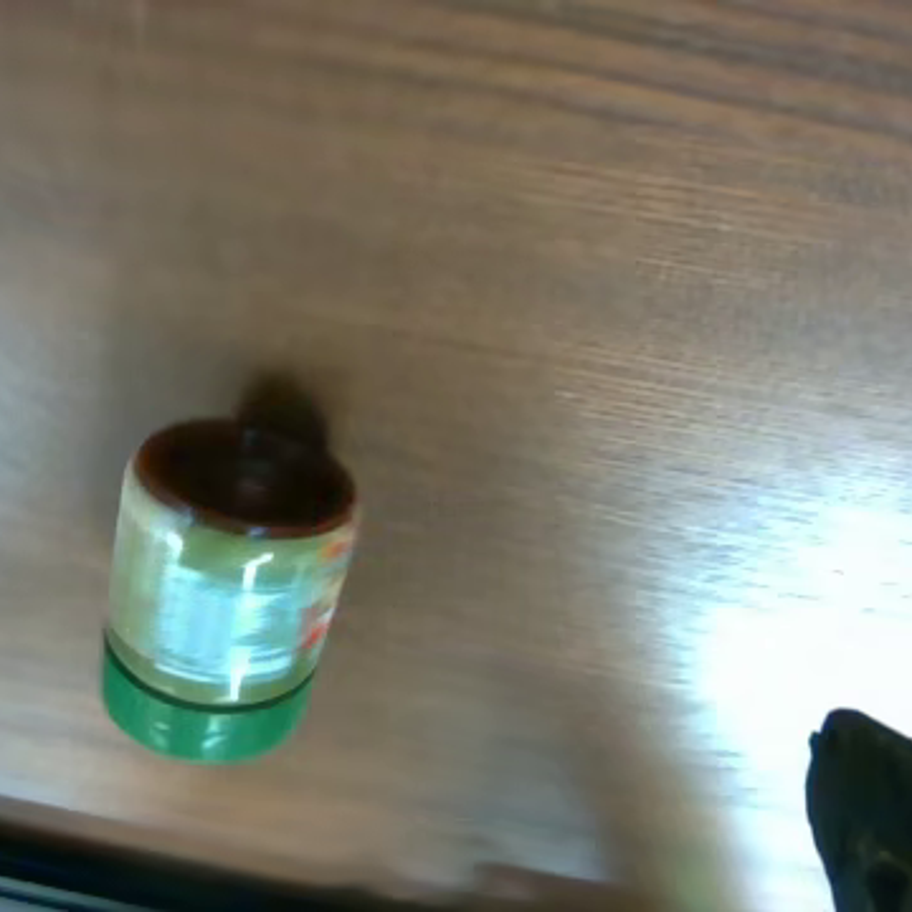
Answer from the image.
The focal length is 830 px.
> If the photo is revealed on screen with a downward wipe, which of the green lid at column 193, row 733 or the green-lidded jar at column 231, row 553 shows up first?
The green-lidded jar
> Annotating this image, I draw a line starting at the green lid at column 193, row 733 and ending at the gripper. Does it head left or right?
Right
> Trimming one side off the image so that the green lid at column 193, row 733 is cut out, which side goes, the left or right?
Left
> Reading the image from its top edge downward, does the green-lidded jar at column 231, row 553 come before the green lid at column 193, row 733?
Yes
